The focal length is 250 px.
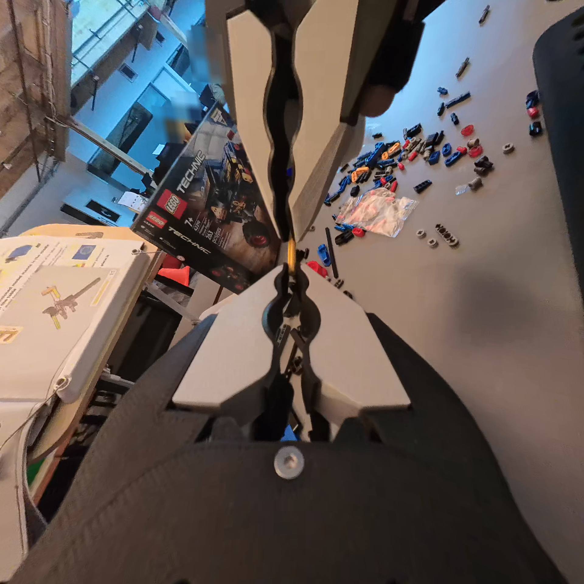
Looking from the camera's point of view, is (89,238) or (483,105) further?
(89,238)

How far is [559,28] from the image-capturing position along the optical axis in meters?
0.214

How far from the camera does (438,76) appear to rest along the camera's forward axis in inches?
13.10

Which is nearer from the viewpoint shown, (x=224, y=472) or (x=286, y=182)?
(x=224, y=472)

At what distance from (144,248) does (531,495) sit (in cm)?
46.6

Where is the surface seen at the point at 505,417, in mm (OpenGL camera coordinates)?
(129, -76, -148)

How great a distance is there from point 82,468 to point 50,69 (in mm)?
6907

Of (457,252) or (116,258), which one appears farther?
(116,258)

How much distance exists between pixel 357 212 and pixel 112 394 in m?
1.881

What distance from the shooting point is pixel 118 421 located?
60mm

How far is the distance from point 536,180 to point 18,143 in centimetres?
778.4

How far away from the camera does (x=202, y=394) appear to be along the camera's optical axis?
66 millimetres

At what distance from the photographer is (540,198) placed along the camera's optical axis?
18.6 cm

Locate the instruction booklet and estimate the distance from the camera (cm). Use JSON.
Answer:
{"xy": [57, 303], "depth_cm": 31.9}

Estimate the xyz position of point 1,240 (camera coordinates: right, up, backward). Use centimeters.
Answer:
(-46.1, 8.2, -39.0)

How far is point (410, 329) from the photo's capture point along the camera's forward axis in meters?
0.211

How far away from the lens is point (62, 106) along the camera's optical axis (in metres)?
4.853

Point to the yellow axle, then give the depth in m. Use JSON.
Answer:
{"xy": [291, 251], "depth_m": 0.143}

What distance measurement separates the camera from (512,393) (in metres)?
0.150

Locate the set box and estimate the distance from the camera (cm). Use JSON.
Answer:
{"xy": [214, 202], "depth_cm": 35.9}
